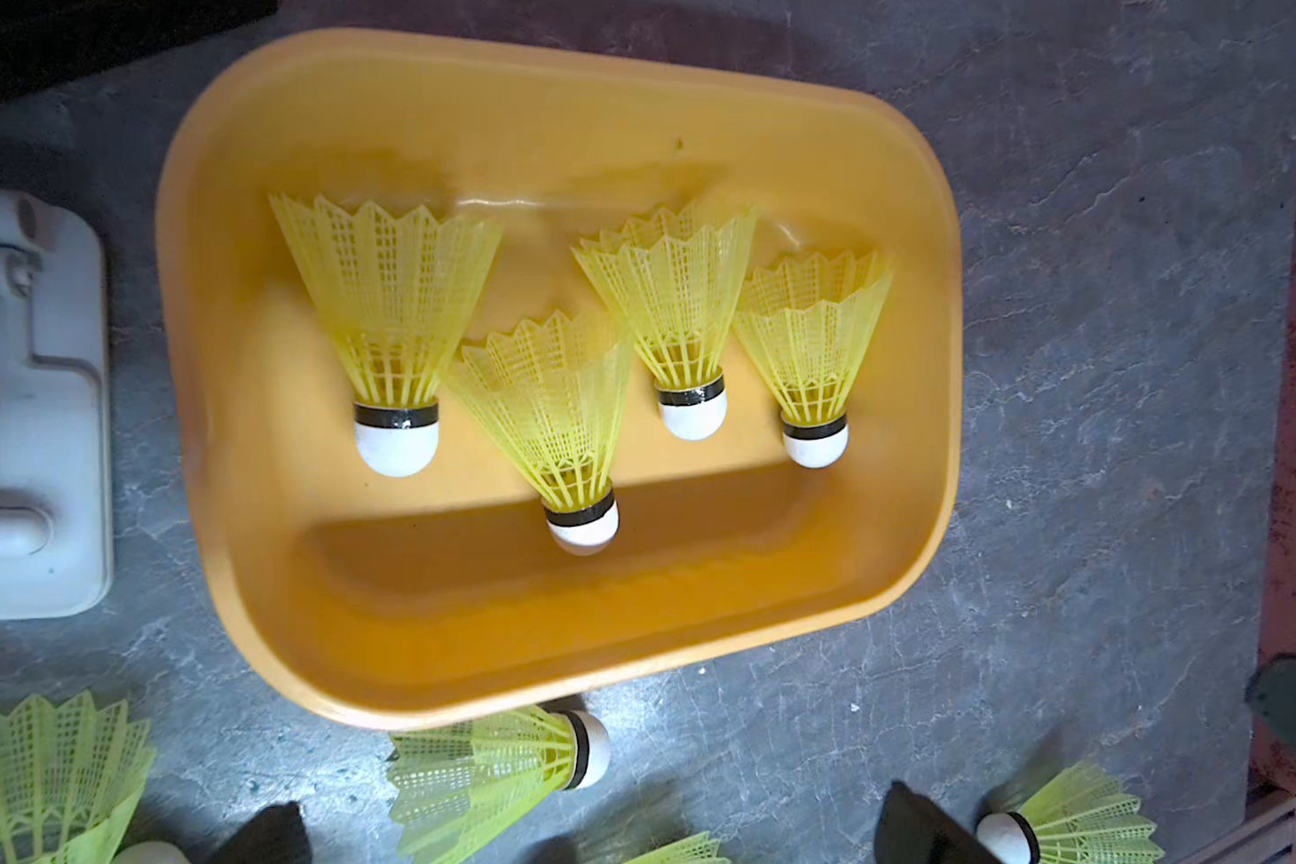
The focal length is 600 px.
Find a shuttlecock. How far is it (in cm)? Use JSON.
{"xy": [480, 796], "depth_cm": 18.0}
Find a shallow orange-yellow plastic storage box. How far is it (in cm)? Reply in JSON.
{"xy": [403, 603], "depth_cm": 21.5}
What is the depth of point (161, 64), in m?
0.18
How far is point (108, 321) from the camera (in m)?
0.18
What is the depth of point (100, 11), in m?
0.15
